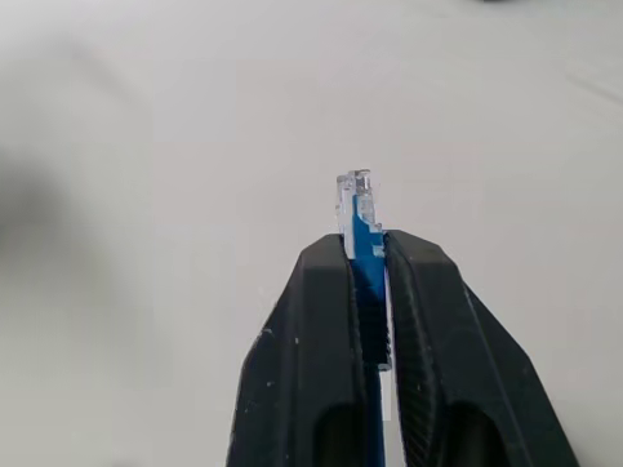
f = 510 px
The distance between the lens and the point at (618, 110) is 21 cm.
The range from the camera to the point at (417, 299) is 7 cm.
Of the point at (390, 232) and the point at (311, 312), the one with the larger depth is the point at (390, 232).
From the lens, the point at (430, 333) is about 7 cm away.
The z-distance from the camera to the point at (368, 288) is 9 cm.
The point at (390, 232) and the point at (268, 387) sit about 4 cm from each other.
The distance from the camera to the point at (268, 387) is 6 cm.
